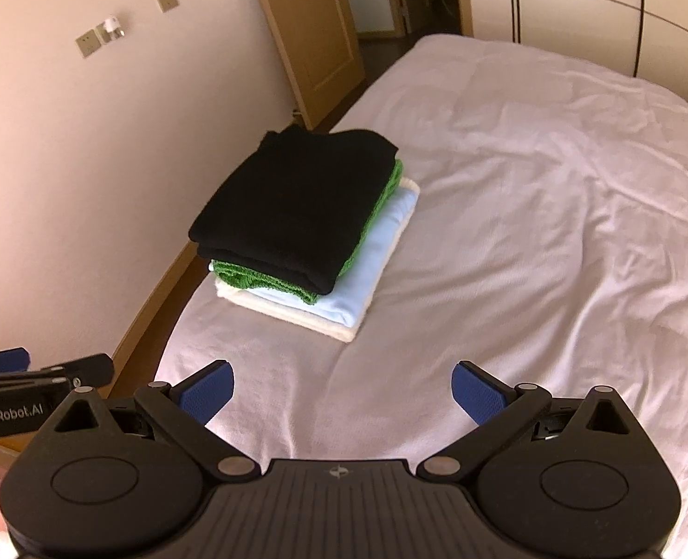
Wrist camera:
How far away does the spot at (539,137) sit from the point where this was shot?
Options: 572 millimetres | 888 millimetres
572 millimetres
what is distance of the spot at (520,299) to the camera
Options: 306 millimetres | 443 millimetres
443 millimetres
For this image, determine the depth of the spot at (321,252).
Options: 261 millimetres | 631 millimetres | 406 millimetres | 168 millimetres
406 millimetres
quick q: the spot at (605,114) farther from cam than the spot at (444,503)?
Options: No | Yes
Yes
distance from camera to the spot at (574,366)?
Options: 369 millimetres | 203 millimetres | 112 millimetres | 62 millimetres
369 millimetres
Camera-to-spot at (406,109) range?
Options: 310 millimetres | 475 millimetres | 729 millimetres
729 millimetres
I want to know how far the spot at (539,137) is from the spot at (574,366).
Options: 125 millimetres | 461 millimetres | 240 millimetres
461 millimetres
